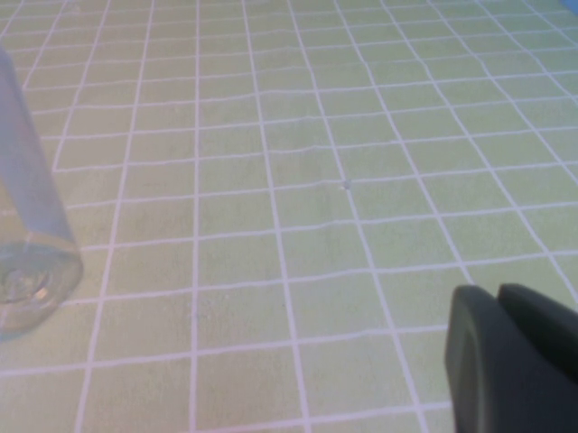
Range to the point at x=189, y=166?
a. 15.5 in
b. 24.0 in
a.
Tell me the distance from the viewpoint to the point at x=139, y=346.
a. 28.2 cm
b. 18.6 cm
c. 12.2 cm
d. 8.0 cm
a.
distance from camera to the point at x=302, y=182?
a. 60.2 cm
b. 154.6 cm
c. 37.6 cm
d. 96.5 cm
c.
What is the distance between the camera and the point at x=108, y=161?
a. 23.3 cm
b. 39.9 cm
b.
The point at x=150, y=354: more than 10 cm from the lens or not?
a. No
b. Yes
b.
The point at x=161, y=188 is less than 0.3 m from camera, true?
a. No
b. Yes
a.
